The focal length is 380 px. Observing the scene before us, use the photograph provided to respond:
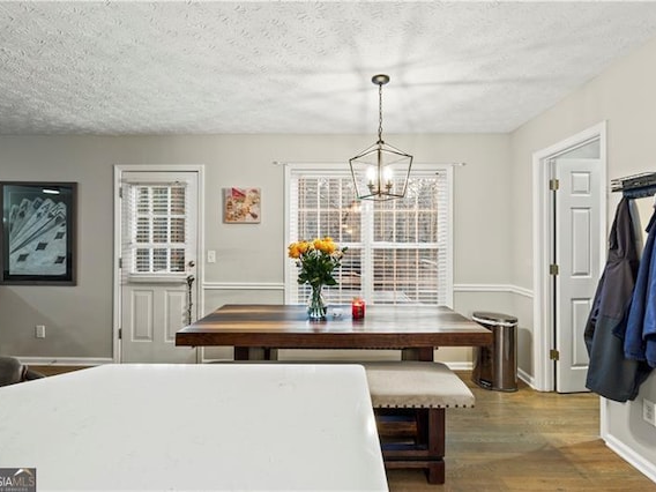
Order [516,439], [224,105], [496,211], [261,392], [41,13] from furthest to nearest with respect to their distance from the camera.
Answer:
[496,211] > [224,105] > [516,439] > [41,13] > [261,392]

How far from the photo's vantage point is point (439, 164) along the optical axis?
12.7 feet

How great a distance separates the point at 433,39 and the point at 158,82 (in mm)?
1880

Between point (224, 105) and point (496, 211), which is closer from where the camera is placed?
point (224, 105)

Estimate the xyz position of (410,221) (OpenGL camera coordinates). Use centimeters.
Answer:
(85, 26, -392)

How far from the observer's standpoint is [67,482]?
587mm

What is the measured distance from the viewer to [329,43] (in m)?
2.15

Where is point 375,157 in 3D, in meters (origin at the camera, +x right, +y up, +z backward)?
(0.49, 0.90, -3.88)

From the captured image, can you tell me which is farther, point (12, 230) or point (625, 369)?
point (12, 230)

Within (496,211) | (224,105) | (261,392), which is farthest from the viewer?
(496,211)

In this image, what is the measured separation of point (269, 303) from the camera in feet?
13.0

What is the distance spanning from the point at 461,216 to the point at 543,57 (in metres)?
1.79

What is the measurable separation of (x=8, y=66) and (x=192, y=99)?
1.12m

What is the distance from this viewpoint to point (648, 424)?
210 centimetres

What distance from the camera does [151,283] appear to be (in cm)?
395

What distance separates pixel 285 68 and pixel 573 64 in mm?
1817

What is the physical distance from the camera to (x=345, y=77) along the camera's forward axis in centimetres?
259

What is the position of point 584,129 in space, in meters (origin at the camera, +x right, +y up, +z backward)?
(1.82, 0.82, -2.68)

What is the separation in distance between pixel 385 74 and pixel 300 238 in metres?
1.90

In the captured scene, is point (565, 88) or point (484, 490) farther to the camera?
point (565, 88)

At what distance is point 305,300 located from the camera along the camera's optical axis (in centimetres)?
396

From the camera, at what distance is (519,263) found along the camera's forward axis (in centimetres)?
367

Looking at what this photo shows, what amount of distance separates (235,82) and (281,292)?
81.1 inches
